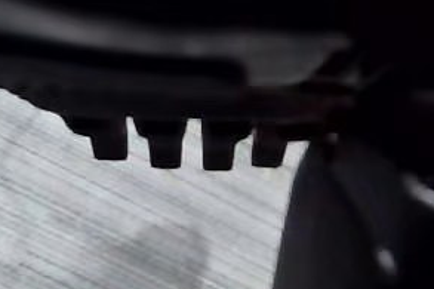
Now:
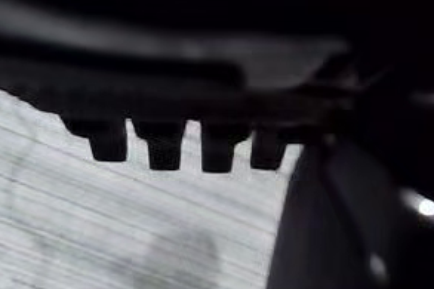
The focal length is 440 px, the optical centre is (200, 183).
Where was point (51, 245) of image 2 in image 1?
[67, 221]
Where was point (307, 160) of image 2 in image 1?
on the gripper
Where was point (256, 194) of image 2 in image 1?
[274, 191]
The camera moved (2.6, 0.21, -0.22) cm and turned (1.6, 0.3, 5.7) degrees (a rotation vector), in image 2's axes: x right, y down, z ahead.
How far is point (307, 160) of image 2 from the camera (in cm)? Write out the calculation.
Same point in image 1: it moves with the camera, so can't triangulate
Depth by eye: about 6.8 cm
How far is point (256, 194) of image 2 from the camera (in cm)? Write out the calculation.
Same point in image 1: (274, 191)
Lens distortion: small
Without the rotation = (274, 191) rotated by (-1.6, -0.3, -5.7) degrees = (273, 196)
Shift in x = 273 - 256 = 17 px
Pixels from centre = 273 - 200 = 73 px
Depth = (focal length * move right - pixels from centre * move ahead) / shift = (440 * 2.6 - 73 * (-0.22)) / 17 = (1144 - (-16.06)) / 17 = 1160.06 / 17 = 68.2 cm
